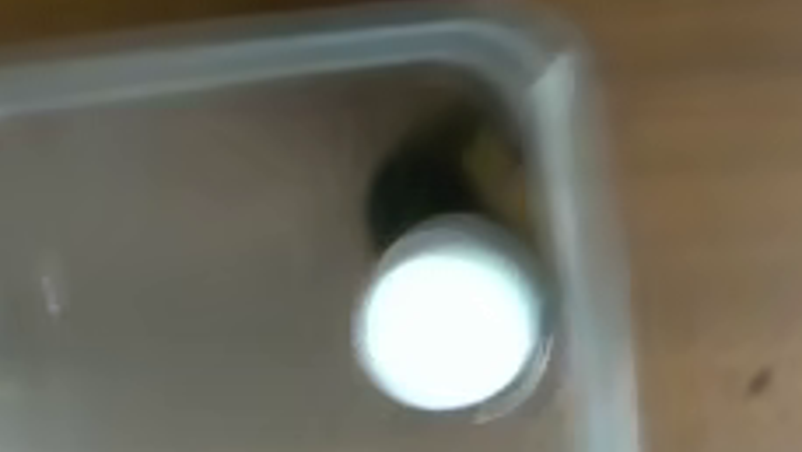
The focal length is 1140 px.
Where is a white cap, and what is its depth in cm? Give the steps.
Position in the image: (450, 327)
Endpoints: (450, 218), (450, 408)
Size in pixels = 408 - 218 = 190 px
Real size ≈ 3.4 cm
Distance from the camera = focal length * real size / size in pixels = 1140 * 3.4 / 190 = 20.4 cm
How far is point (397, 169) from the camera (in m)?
0.320
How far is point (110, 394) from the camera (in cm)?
34.0
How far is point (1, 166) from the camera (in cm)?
33.8
